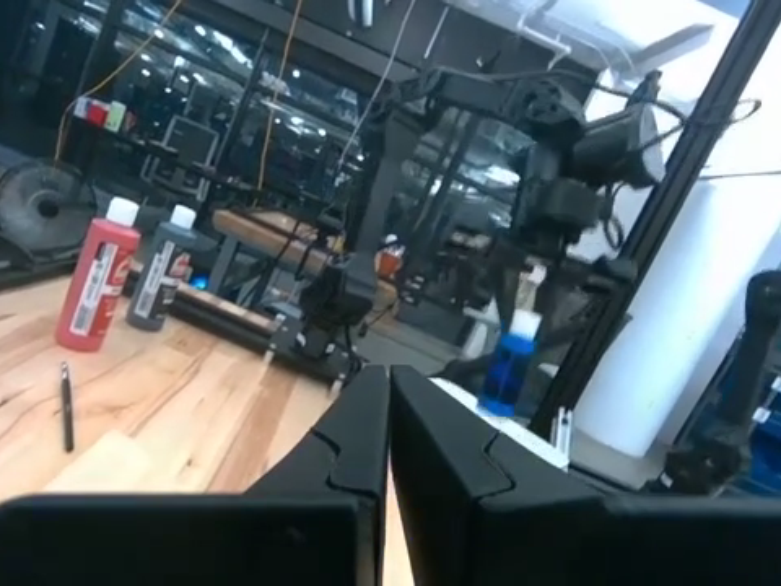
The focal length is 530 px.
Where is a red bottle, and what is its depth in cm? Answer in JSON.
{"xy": [111, 241], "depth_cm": 53.2}
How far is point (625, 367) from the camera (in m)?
3.59
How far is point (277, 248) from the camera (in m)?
2.02
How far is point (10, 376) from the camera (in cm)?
46.1
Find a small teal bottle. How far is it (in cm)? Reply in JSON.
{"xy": [513, 355], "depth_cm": 51.4}
